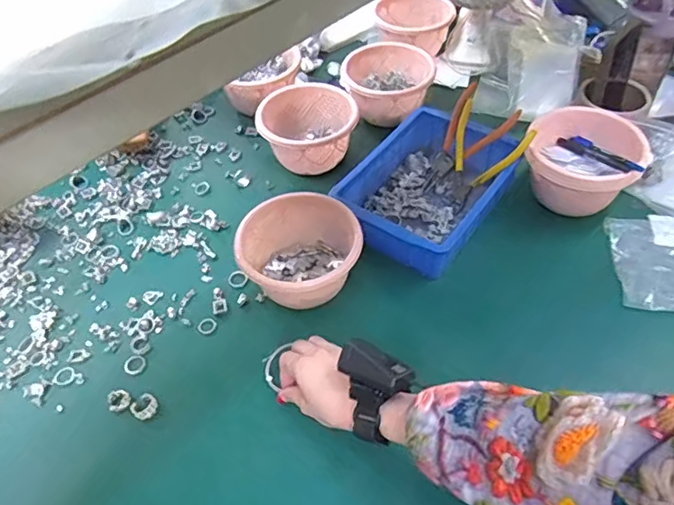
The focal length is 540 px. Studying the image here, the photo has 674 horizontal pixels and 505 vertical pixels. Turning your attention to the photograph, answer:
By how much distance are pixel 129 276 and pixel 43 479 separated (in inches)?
10.52

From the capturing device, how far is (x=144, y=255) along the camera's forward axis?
0.762 m

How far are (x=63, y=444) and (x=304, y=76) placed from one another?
74.6 centimetres

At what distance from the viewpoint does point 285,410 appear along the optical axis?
0.599 m

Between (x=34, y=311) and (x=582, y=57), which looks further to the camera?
(x=582, y=57)

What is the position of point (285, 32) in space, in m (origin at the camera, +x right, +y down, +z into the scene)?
(-0.026, -0.112, 0.275)

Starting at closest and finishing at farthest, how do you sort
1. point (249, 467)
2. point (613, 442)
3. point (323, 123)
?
point (613, 442) < point (249, 467) < point (323, 123)

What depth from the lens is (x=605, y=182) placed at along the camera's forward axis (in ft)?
2.256

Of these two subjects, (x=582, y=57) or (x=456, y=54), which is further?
(x=456, y=54)

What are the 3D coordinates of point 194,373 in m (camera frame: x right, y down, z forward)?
(-0.166, 0.141, 0.635)

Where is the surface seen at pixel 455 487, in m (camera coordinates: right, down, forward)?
(0.089, 0.177, 0.410)

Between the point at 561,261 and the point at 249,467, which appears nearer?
the point at 249,467

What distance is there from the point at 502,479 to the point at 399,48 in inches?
30.23

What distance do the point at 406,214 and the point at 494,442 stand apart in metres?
0.432

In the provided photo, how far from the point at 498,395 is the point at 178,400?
354mm

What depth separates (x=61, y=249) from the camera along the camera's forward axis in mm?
776

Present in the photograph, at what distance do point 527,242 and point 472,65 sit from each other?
45.9 centimetres

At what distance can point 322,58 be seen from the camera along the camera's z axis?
3.581ft

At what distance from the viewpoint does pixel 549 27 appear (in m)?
0.970

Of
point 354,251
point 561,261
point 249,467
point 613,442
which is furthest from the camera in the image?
point 561,261

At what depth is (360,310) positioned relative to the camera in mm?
694

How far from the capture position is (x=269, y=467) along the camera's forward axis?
0.560 m

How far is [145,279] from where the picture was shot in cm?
73.4
